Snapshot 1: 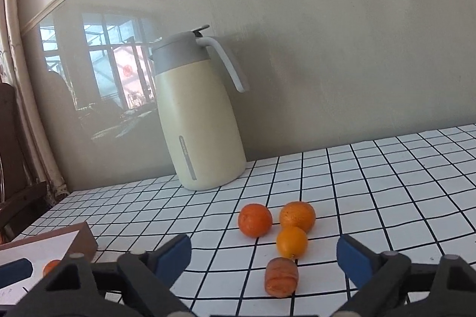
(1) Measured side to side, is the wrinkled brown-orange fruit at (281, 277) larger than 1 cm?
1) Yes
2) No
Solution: 1)
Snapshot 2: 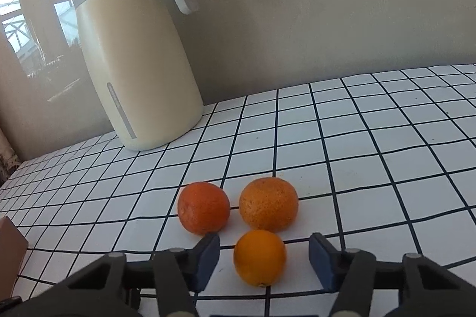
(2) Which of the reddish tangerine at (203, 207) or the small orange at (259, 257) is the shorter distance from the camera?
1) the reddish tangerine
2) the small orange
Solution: 2)
